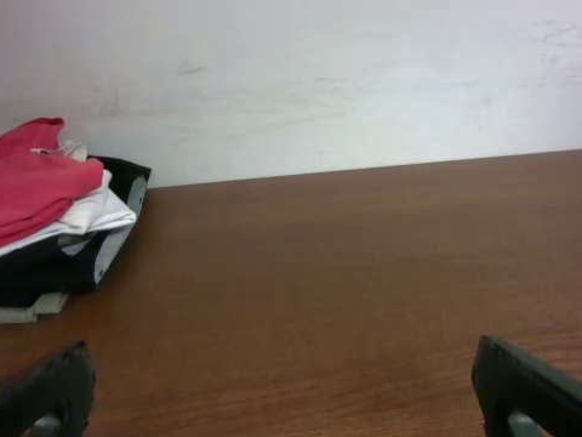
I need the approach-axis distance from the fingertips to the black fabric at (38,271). 22.9 centimeters ahead.
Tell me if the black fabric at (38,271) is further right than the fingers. No
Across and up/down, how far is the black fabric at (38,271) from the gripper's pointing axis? Go 22.8 centimeters left and 12.8 centimeters down.
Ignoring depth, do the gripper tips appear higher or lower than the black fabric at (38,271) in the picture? The gripper tips are lower in the picture.
